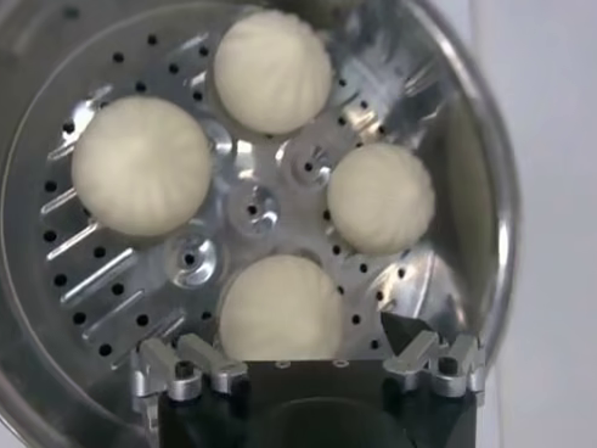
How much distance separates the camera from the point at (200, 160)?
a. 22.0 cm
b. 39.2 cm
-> a. 22.0 cm
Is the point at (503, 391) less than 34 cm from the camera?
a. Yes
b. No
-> b. No
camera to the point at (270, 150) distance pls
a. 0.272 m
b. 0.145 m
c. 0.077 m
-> a. 0.272 m
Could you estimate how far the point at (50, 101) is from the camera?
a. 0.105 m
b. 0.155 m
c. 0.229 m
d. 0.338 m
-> c. 0.229 m
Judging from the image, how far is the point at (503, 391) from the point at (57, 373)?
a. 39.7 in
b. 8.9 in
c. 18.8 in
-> c. 18.8 in
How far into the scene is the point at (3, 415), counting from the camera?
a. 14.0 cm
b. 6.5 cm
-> a. 14.0 cm
